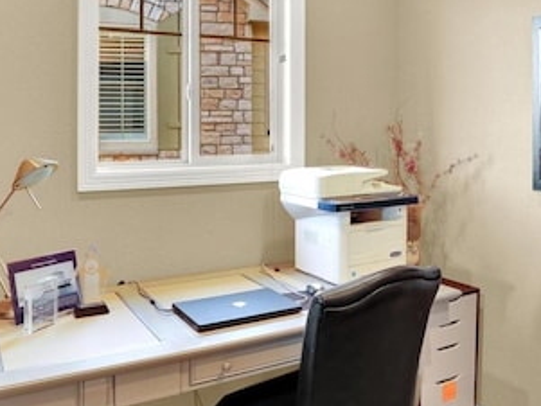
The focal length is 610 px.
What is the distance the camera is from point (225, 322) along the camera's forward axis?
2024 millimetres

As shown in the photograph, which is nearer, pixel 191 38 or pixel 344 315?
pixel 344 315

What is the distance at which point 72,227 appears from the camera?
96.4 inches

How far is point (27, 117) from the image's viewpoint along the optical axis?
234 centimetres

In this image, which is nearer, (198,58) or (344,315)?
(344,315)

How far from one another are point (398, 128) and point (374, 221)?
0.84m

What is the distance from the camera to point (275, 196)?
113 inches

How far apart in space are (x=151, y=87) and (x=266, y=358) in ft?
4.35

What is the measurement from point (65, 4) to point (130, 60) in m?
0.37

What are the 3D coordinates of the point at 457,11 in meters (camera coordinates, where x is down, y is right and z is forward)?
(-0.90, 0.88, 2.72)

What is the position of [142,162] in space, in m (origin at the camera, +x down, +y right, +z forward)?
(-0.18, -0.54, 2.66)

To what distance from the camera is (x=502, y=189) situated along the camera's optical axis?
8.41 feet

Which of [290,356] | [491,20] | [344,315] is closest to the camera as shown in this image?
[344,315]

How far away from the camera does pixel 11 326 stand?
210 centimetres

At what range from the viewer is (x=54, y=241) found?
2.43m

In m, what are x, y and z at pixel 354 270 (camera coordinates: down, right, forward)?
(0.27, 0.34, 2.43)

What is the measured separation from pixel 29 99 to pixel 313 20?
131cm

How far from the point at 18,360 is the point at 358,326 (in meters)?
0.96

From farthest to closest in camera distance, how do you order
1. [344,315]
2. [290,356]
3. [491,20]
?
[491,20], [290,356], [344,315]

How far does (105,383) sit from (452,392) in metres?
1.52

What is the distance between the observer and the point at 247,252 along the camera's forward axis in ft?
9.20

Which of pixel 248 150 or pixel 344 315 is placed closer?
pixel 344 315

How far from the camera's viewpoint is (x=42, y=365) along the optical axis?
1784 millimetres
